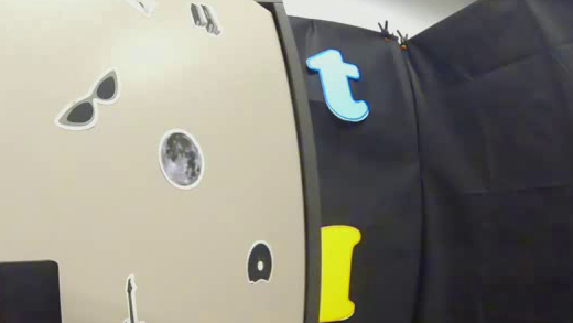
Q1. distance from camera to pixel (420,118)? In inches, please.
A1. 43.7 in

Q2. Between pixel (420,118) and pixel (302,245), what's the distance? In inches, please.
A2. 35.4 in

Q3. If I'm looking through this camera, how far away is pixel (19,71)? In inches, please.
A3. 5.5 in

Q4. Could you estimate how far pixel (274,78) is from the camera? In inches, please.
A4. 15.1 in

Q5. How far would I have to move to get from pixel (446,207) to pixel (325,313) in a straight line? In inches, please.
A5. 19.2 in

